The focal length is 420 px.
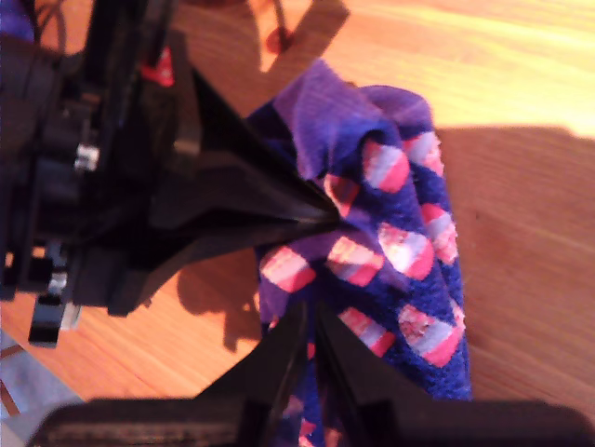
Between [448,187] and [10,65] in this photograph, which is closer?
[10,65]

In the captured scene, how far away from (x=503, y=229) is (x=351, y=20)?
0.10 metres

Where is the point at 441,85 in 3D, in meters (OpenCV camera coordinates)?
(0.051, -0.051, 0.157)

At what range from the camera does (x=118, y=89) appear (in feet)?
0.30

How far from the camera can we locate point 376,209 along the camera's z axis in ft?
0.44

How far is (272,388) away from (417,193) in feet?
0.27

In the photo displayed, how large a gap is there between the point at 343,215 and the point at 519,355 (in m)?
0.08

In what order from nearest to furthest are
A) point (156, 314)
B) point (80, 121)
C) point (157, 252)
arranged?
1. point (80, 121)
2. point (157, 252)
3. point (156, 314)

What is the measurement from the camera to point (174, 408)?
0.06 metres

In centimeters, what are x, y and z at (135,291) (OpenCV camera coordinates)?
(-4.9, 2.0, 12.5)

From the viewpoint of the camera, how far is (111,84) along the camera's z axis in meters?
0.10

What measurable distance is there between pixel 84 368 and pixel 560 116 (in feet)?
0.88

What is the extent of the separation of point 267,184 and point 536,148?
0.09 m

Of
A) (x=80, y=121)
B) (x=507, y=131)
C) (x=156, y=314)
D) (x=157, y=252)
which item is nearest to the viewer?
(x=80, y=121)

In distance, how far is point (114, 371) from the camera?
0.782 ft

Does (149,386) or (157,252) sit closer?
(157,252)

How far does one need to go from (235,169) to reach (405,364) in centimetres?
7.9

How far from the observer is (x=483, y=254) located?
151 millimetres

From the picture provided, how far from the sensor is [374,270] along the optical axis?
13.8cm

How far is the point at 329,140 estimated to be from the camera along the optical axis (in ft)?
0.45

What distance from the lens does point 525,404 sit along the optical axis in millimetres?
57

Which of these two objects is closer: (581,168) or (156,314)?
(581,168)

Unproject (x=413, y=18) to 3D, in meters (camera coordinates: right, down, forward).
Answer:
(0.042, -0.078, 0.161)
